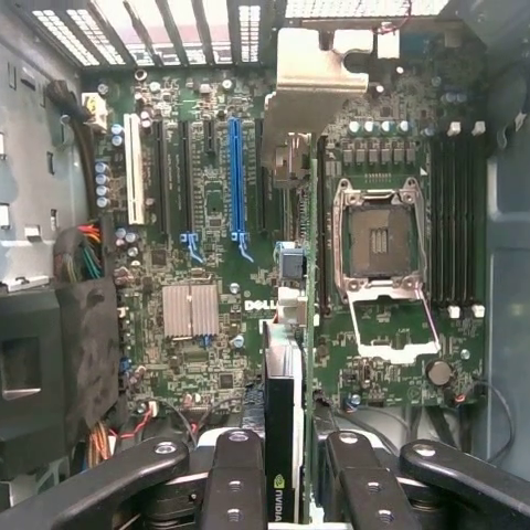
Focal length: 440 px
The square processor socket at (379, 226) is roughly 53 millimetres across.
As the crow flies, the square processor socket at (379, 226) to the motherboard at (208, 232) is 141 millimetres.
